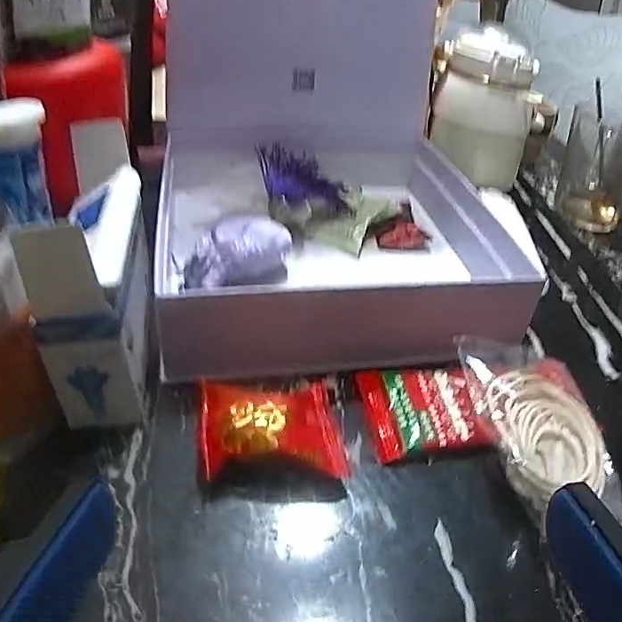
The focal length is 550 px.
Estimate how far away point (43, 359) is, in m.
0.222
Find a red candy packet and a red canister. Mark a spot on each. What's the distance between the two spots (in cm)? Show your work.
Red candy packet: at (241, 422), depth ≈ 23.5 cm
Red canister: at (84, 85), depth ≈ 25.9 cm
Difference across the image ≈ 20.0 cm
Depth difference = 25.9 - 23.5 = 2.4 cm
Straight-line distance = √(difference across the image² + depth difference²) = √(20.0² + 2.4²) = 20.1 cm
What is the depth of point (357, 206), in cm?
42.3
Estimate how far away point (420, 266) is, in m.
0.391
